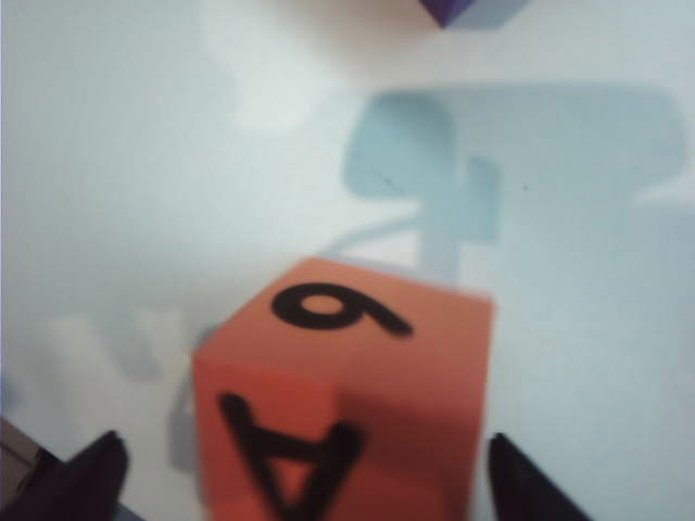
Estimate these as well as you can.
which one is more distant the spot at pixel <286, 22> or the spot at pixel <291, 496>
The spot at pixel <286, 22>
The spot at pixel <542, 200> is how far from the camera? Write numbers in words.
Thirteen centimetres
Depth reading at the spot at pixel <648, 496>? Write numbers in words.
Fifteen centimetres
what is distance of the spot at pixel <586, 238> to the camera
Write numbers in words.
Thirteen centimetres
